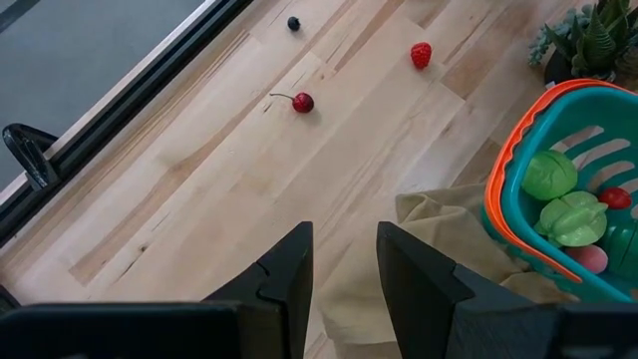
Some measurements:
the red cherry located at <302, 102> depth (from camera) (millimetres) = 349
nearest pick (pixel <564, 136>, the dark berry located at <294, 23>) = pixel <564, 136>
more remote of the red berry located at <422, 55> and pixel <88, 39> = pixel <88, 39>
